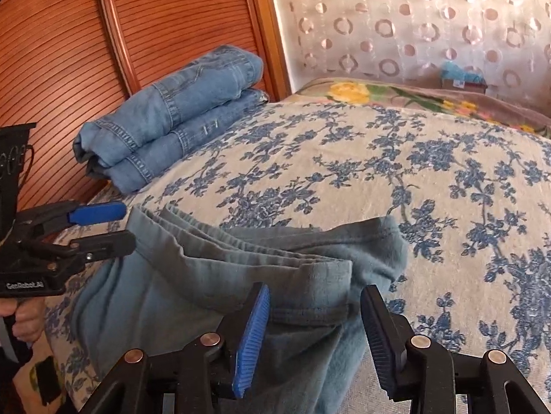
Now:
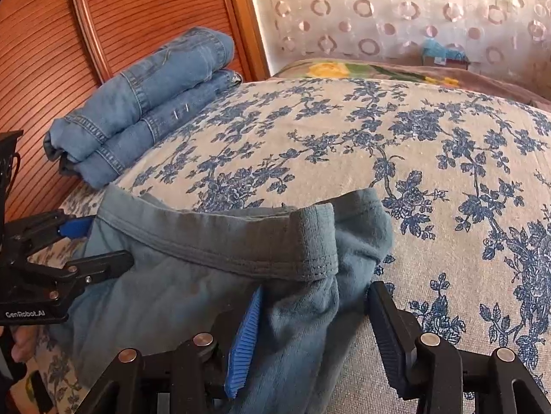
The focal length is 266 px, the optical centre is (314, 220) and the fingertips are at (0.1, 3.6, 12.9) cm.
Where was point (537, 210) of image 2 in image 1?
[538, 238]
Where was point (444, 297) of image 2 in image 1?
[448, 313]
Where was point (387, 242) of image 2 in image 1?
[402, 264]
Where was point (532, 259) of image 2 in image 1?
[530, 282]
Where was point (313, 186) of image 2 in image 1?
[337, 209]
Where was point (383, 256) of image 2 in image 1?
[397, 275]
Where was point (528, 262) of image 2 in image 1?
[526, 285]
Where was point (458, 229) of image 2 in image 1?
[464, 254]
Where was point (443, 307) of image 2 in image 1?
[446, 322]
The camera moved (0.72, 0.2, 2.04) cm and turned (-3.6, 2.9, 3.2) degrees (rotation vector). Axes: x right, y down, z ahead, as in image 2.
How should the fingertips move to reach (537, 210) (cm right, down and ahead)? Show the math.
Same point in image 1: (538, 238)
Lens distortion: too large to triangulate
Estimated depth ~ 13.9 cm
Right of the camera ~ 15.9 cm
Down from the camera ~ -0.7 cm
From the fingertips = (right, down, depth) - fingertips = (15.9, -0.7, 13.9) - (0.1, 3.6, 12.9) = (15.8, -4.3, 1.0) cm
Would the fingertips close on that exact spot? no
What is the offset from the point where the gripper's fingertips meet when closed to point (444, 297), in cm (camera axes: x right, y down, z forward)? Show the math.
Same point in image 1: (448, 313)
Lens distortion: too large to triangulate
Estimated depth ~ 11.9 cm
Right of the camera ~ 6.6 cm
Down from the camera ~ 3.9 cm
From the fingertips = (right, down, depth) - fingertips = (6.6, 3.9, 11.9) - (0.1, 3.6, 12.9) = (6.5, 0.3, -1.0) cm
Would the fingertips close on that exact spot? no
